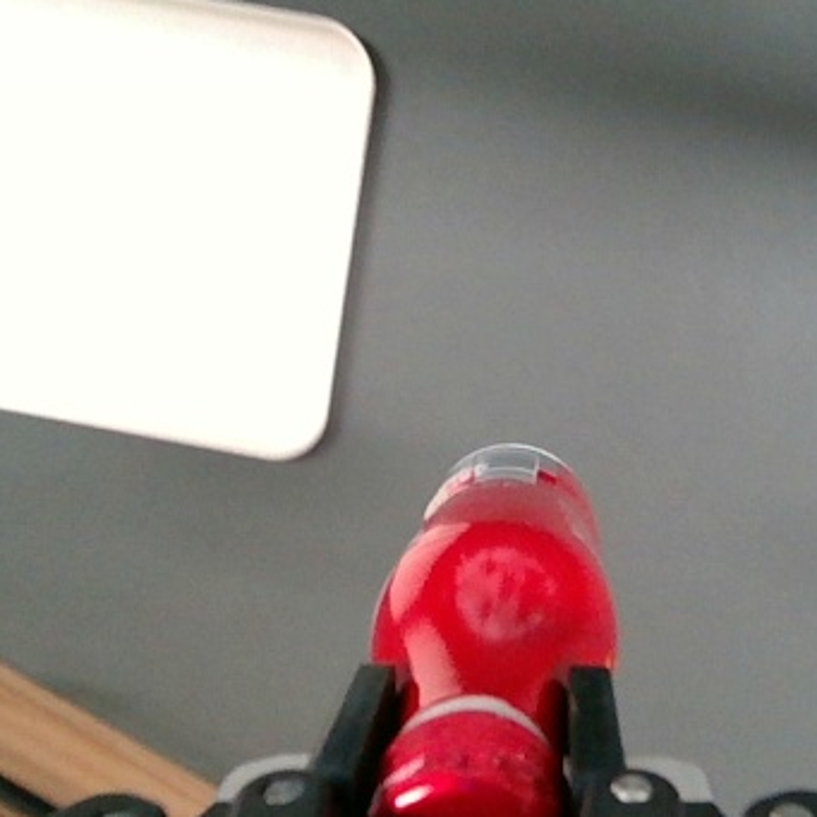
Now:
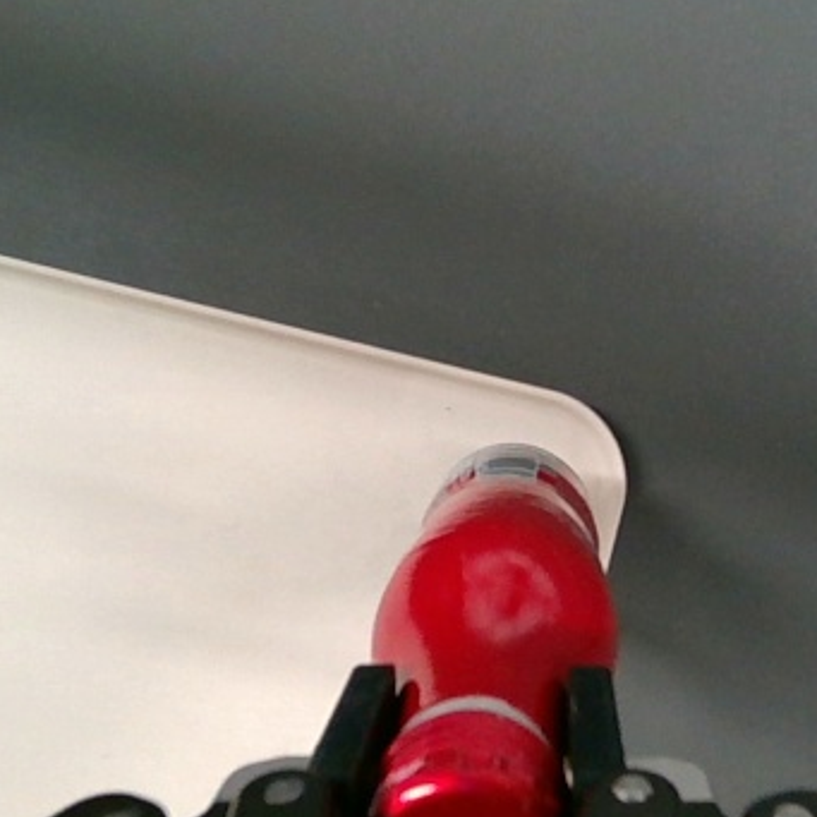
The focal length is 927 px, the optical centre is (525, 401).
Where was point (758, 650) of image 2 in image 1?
[462, 190]
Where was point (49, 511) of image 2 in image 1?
[11, 136]
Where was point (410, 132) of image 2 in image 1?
out of view
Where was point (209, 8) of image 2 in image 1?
out of view
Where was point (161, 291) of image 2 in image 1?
out of view
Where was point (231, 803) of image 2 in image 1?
on the gripper
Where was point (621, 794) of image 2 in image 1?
on the gripper
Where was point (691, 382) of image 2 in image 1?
[408, 20]
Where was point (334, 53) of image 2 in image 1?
out of view
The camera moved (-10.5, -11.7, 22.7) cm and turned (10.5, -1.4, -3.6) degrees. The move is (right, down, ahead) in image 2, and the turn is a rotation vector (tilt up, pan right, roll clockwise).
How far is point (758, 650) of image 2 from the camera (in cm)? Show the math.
Same point in image 1: (462, 190)
Lens distortion: small
Corrected for the turn = (462, 190) rotated by (-10.5, 1.4, 3.6) degrees = (494, 361)
Parallax in y = 361 - 650 = -289 px
Pixels from centre = 361 - 401 = -40 px
Depth = (focal length · move down - pixels from centre · move ahead) / parallax = (927 · (-11.7) - (-40) · 22.7) / (-289) = (-10845.9 - (-908)) / (-289) = -9937.9 / (-289) = 34.4 cm
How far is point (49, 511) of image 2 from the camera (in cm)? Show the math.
Same point in image 1: (11, 136)
Lens distortion: small
Corrected for the turn = (11, 136) rotated by (-10.5, 1.4, 3.6) degrees = (70, 285)
Parallax in y = 285 - 511 = -226 px
Pixels from centre = 285 - 401 = -116 px
Depth = (focal length · move down - pixels from centre · move ahead) / parallax = (927 · (-11.7) - (-116) · 22.7) / (-226) = (-10845.9 - (-2633.2)) / (-226) = -8212.7 / (-226) = 36.3 cm
